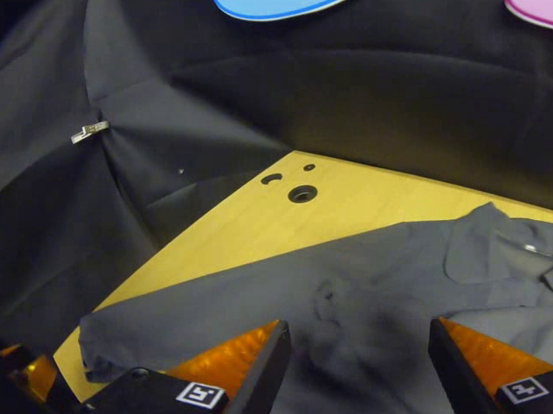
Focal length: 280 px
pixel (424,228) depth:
0.34 m.
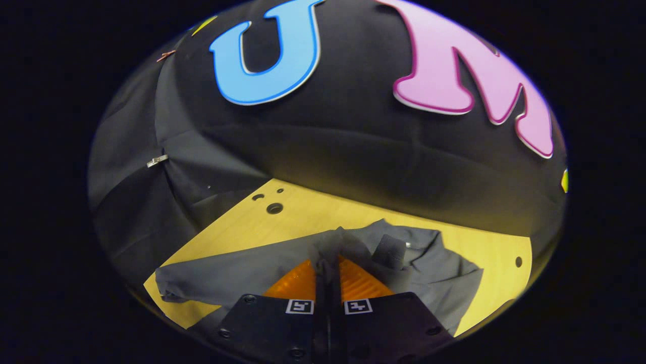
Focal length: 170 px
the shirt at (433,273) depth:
0.24 m.
